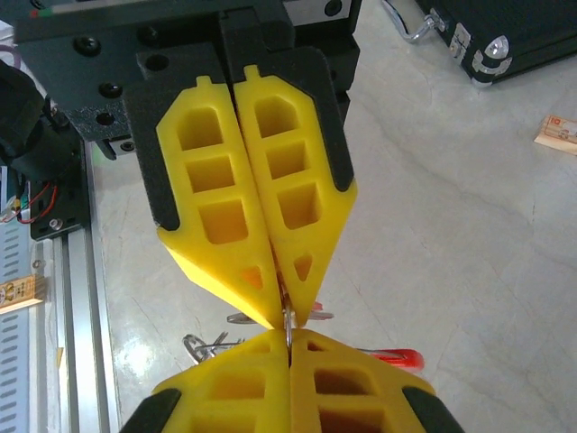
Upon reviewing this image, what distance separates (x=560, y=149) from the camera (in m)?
0.368

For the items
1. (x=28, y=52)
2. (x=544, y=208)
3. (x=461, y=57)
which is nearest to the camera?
(x=28, y=52)

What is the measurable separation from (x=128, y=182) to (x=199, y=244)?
39.3cm

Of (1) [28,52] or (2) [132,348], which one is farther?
(2) [132,348]

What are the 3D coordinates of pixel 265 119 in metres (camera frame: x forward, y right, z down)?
(0.093, -0.005, -0.026)

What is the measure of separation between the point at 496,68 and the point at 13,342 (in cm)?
59.4

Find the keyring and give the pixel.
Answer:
[287,321]

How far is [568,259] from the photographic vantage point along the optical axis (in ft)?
1.077

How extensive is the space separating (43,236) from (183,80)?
0.410m

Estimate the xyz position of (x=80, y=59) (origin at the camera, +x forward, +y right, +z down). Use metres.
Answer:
(0.094, -0.055, -0.043)

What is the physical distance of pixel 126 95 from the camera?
86 millimetres

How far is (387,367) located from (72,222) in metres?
0.431

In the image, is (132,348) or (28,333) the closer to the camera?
(132,348)

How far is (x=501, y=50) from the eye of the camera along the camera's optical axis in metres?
0.357

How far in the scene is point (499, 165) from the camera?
0.373 meters

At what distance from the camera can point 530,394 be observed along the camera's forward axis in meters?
0.292

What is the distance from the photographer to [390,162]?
39.3 centimetres

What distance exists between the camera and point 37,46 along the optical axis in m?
0.088
